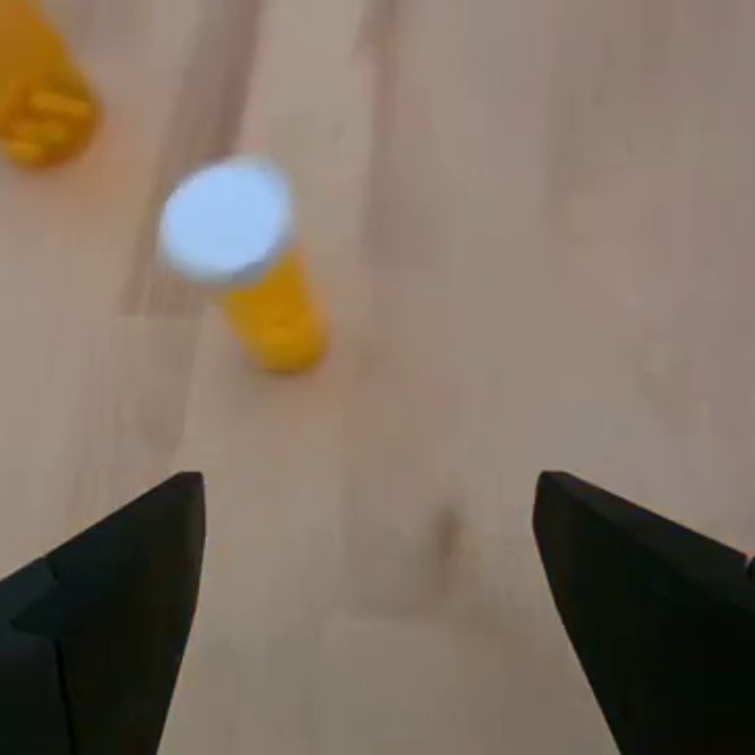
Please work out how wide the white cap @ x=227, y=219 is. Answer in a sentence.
Width-wise, the white cap @ x=227, y=219 comes in at 26 mm.
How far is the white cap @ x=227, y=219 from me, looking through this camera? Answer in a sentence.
Seen from the camera, the white cap @ x=227, y=219 lies at a depth of 133 mm.
